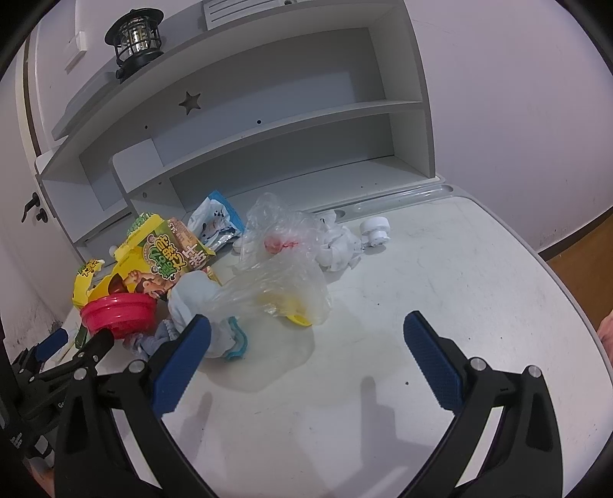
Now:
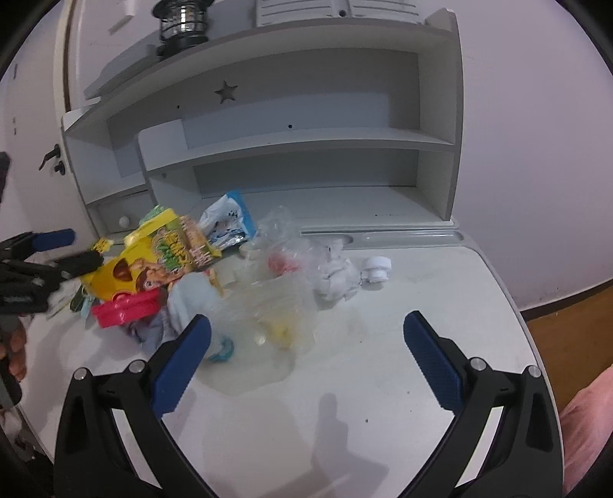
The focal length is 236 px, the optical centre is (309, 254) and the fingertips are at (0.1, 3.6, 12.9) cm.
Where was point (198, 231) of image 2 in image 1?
[188, 231]
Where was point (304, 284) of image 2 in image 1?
[305, 257]
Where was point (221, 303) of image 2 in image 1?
[223, 290]
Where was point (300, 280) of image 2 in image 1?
[301, 254]
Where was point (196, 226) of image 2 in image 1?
[185, 228]
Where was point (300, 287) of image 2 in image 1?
[302, 261]
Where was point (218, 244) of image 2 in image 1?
[210, 244]
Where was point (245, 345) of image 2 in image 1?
[258, 335]
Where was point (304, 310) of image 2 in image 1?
[312, 284]
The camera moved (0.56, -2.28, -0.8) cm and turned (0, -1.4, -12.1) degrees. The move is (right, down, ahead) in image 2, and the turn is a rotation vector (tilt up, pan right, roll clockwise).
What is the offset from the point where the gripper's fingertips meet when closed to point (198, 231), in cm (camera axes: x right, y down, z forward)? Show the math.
Same point in image 1: (188, 231)
Lens distortion: too large to triangulate
Estimated depth ≈ 21.8 cm
Right of the camera ≈ -11.2 cm
Down from the camera ≈ -2.3 cm
From the fingertips = (right, down, depth) − fingertips = (-11.2, -2.3, 21.8) − (0.1, 3.6, 12.9) = (-11.3, -5.9, 8.9) cm
Between the fingers? no
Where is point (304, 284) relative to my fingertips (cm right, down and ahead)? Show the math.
Same point in image 1: (305, 257)
Lens distortion: small
Corrected for the turn = (305, 257) rotated by (0, 1.4, 12.1) degrees = (310, 257)
Disparity in y = 257 − 284 = -27 px
Pixels from centre = 257 − 254 = 3 px
Depth = (focal length × move down − pixels from centre × move ahead) / disparity = (236 × (-2.28) − 3 × (-0.8)) / (-27) = (-538.08 − (-2.4)) / (-27) = -535.68 / (-27) = 19.8 cm
Right of the camera = (x − centre x) × depth / focal length = (304 − 309) × 19.8 / 236 = -0.4 cm
Down from the camera = (y − centre y) × depth / focal length = (284 − 254) × 19.8 / 236 = 2.5 cm
From the fingertips = (right, down, depth) − fingertips = (-0.4, 2.5, 19.8) − (0.1, 3.6, 12.9) = (-0.5, -1.1, 6.9) cm
Between the fingers? no
